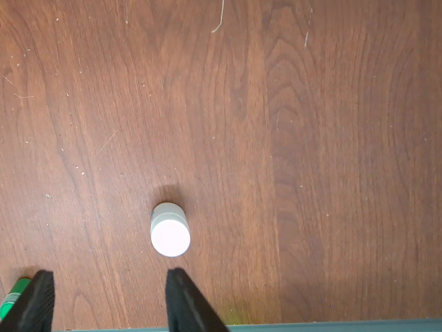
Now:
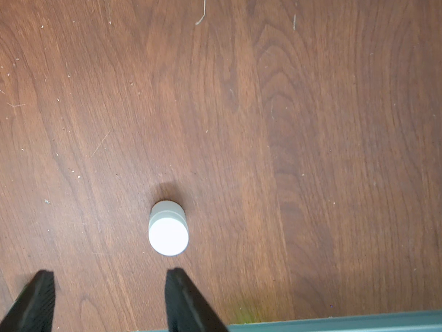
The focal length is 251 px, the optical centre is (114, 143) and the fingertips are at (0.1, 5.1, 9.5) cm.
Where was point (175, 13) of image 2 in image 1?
[193, 20]
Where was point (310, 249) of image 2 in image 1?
[302, 257]
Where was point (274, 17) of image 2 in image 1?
[288, 33]
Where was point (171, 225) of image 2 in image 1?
[175, 227]
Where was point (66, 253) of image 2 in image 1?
[63, 249]
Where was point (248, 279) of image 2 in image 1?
[240, 282]
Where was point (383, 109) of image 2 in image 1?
[380, 130]
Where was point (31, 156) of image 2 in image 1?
[35, 149]
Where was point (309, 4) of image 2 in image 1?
[322, 23]
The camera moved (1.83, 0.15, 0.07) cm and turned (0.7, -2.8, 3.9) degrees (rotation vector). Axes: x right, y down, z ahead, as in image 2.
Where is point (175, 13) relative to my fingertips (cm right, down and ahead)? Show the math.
In image 1: (193, 20)
Lens distortion: small
Corrected for the turn = (193, 20) rotated by (-0.7, 2.8, -3.9) degrees = (198, 16)
Shift in x = 198 - 175 = 23 px
Pixels from centre = 198 - 114 = 84 px
Depth = (focal length * move right - pixels from centre * move ahead) / shift = (251 * 1.83 - 84 * 0.07) / 23 = (459.33 - 5.88) / 23 = 453.45 / 23 = 19.7 cm
Right of the camera ~ 4.9 cm
Down from the camera ~ -9.4 cm
From the fingertips = (right, down, depth) - fingertips = (4.9, -9.4, 19.7) - (0.1, 5.1, 9.5) = (4.8, -14.5, 10.2) cm
Would the fingertips close on that exact spot? no
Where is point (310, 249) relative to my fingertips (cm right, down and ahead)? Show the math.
In image 1: (302, 257)
Lens distortion: small
Corrected for the turn = (302, 257) rotated by (-0.7, 2.8, -3.9) degrees = (331, 251)
Shift in x = 331 - 310 = 21 px
Pixels from centre = 331 - 114 = 217 px
Depth = (focal length * move right - pixels from centre * move ahead) / shift = (251 * 1.83 - 217 * 0.07) / 21 = (459.33 - 15.19) / 21 = 444.14 / 21 = 21.1 cm
Right of the camera ~ 16.6 cm
Down from the camera ~ 8.4 cm
From the fingertips = (right, down, depth) - fingertips = (16.6, 8.4, 21.1) - (0.1, 5.1, 9.5) = (16.5, 3.3, 11.6) cm
Would the fingertips close on that exact spot? no
